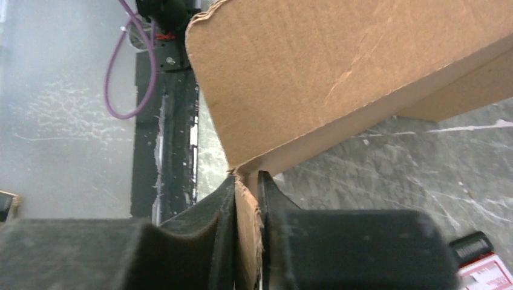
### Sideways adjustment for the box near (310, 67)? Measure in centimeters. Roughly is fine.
Right: 3 centimeters

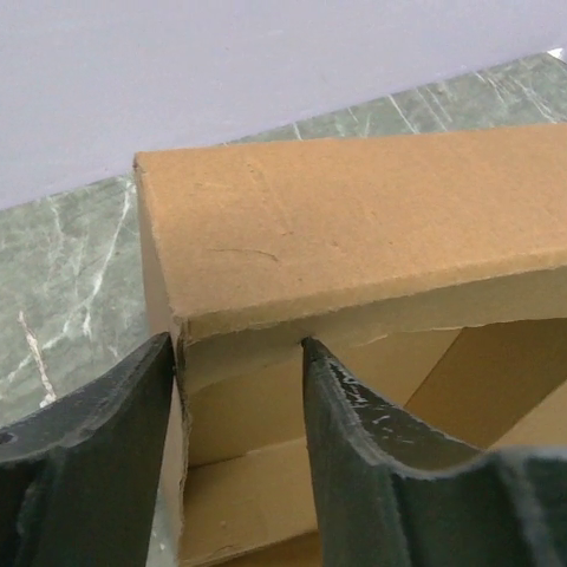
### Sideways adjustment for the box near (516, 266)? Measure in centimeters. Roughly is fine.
Right: 8 centimeters

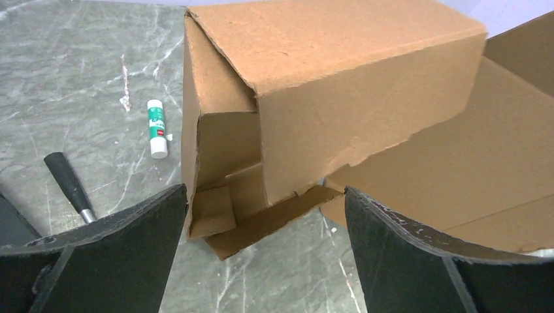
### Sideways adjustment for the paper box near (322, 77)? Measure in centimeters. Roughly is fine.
Right: 3 centimeters

